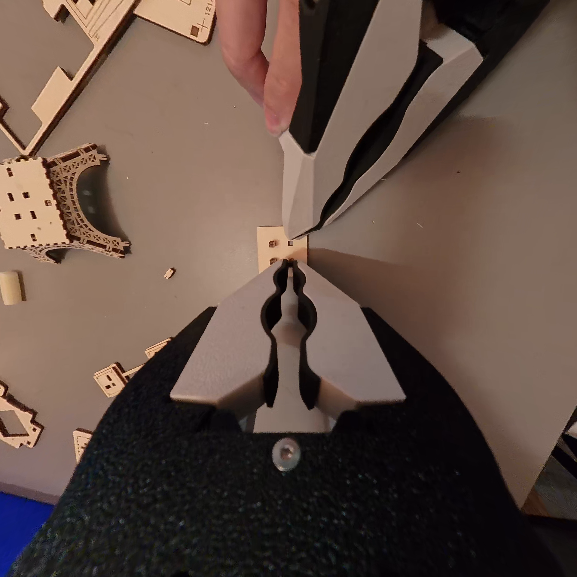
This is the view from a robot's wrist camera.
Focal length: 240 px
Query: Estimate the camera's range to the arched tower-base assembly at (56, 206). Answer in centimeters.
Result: 14 centimeters
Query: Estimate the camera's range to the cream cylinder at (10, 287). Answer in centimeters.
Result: 19 centimeters
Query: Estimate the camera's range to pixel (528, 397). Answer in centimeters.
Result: 16 centimeters
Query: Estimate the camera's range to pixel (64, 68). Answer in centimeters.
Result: 15 centimeters
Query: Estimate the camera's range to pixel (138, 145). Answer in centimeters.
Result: 15 centimeters
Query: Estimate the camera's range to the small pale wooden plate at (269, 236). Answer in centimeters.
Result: 15 centimeters
